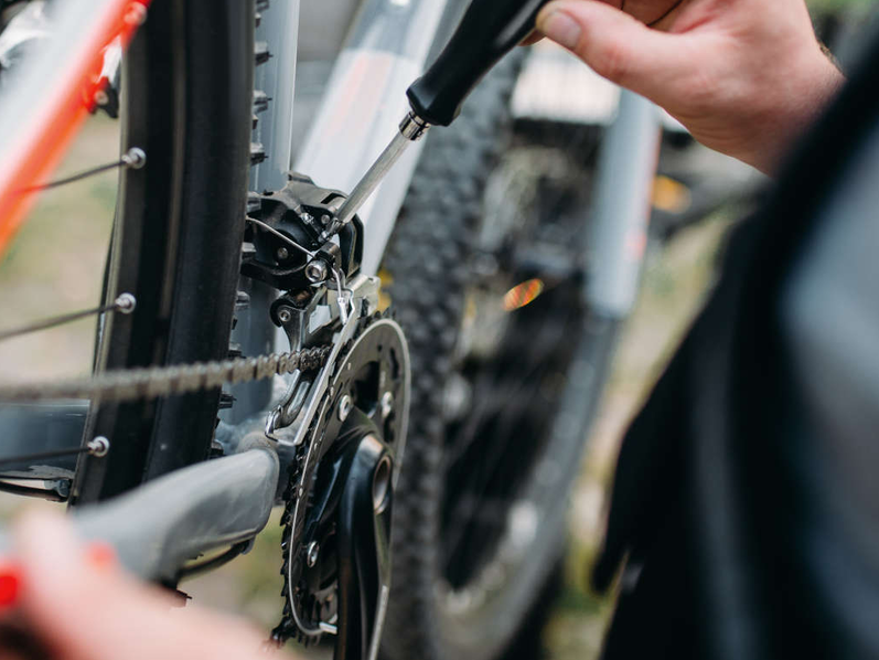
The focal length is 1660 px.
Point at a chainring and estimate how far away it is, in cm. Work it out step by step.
Location: (309, 486)
Edges: (282, 640), (386, 316)
Size in pixels = √((386 − 282)² + (640 − 316)²) = 340 px
True size ≈ 16.7 cm
Depth = focal length × true size / size in pixels = 1660 × 16.7 / 340 = 81.5 cm
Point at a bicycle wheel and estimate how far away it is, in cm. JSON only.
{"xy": [492, 366], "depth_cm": 140.8}
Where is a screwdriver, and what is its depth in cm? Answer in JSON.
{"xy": [490, 30], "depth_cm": 76.8}
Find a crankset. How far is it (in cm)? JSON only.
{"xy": [347, 503], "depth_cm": 79.5}
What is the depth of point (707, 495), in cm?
59.4
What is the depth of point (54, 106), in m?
0.614
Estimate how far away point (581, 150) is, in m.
1.466
